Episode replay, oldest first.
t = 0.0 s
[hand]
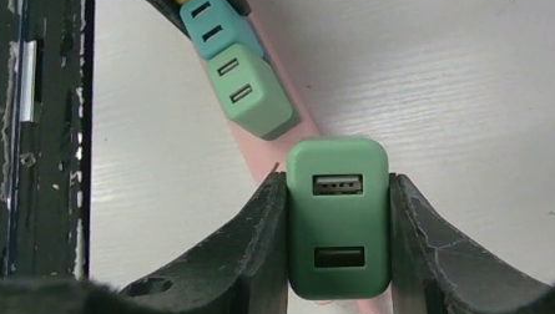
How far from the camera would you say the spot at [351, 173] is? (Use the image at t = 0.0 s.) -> 13.0 cm
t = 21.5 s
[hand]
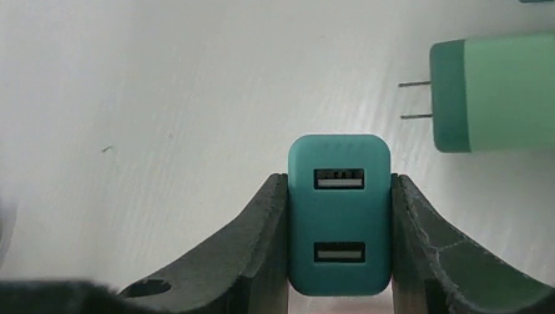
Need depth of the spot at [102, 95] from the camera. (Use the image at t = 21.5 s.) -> 32.5 cm
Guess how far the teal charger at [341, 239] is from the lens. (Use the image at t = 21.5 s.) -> 13.3 cm
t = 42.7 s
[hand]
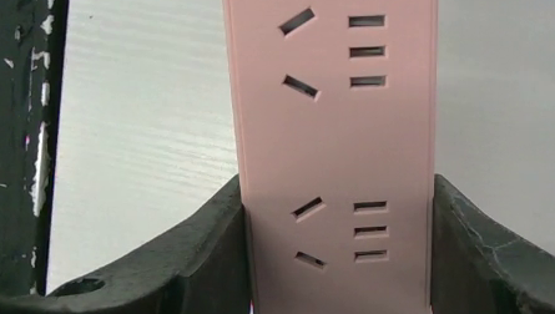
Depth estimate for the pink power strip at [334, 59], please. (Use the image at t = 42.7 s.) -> 11.0 cm
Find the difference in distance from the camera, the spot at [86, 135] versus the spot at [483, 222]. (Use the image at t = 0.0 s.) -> 13.0 cm
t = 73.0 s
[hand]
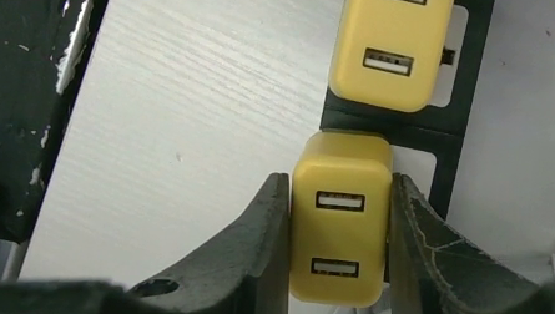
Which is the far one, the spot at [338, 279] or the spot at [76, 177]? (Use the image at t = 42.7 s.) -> The spot at [76, 177]
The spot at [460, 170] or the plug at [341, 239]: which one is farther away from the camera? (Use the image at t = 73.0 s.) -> The spot at [460, 170]
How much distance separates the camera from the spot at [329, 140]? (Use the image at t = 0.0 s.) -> 13.1 cm
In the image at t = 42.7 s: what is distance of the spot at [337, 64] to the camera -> 11.0 cm
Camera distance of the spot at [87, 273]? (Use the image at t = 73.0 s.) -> 26.7 cm
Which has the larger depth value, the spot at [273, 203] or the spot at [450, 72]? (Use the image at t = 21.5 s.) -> The spot at [450, 72]
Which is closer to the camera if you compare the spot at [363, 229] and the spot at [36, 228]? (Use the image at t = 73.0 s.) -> The spot at [363, 229]
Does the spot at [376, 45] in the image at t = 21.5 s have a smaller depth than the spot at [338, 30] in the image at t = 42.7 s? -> Nope
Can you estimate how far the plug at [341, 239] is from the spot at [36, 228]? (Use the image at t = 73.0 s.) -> 18.4 cm
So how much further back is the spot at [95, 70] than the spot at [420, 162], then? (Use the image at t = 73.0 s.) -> 7.5 cm
